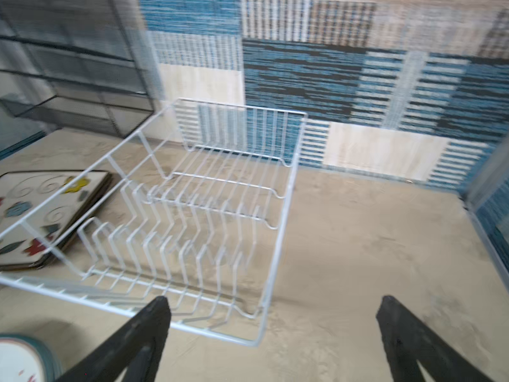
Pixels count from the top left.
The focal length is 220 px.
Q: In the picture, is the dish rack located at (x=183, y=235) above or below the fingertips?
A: above
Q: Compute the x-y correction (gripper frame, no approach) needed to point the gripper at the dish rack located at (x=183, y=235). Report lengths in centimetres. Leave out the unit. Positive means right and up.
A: -17.5, -16.7
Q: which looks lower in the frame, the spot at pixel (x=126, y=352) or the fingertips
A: the spot at pixel (x=126, y=352)
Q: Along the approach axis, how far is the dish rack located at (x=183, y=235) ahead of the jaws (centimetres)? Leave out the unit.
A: 26.4
